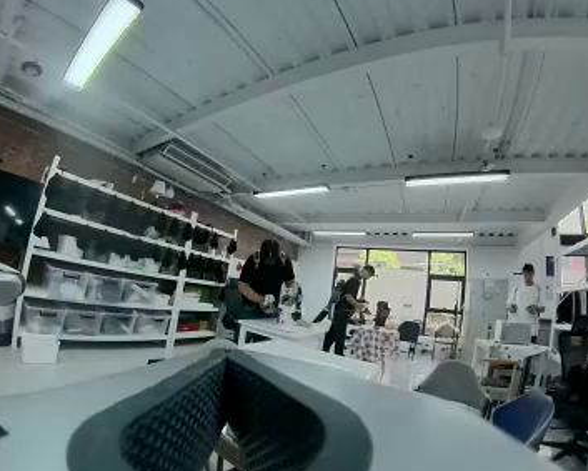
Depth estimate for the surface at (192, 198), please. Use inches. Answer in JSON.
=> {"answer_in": 172.4}
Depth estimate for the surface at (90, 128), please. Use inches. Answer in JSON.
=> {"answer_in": 105.4}
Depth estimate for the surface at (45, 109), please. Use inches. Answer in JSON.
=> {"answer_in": 80.0}
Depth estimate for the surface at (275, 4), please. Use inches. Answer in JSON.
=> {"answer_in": 55.3}
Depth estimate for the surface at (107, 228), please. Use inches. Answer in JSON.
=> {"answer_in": 96.0}
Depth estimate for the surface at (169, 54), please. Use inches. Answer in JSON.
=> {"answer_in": 70.5}
